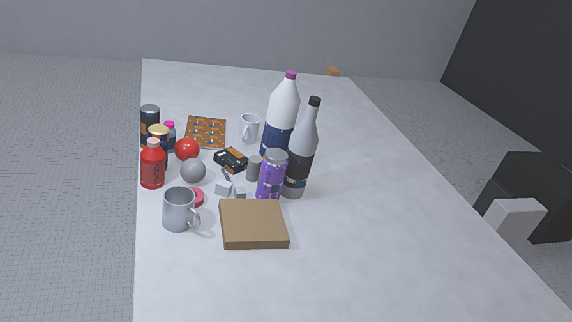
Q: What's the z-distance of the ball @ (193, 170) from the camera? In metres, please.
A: 1.031
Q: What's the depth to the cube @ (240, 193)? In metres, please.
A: 1.040
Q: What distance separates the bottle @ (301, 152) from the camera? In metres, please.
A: 1.019
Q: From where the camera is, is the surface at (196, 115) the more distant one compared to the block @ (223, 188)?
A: yes
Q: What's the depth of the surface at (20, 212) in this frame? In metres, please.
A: 1.797
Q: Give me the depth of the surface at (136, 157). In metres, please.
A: 2.314
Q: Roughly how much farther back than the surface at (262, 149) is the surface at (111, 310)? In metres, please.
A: 0.324
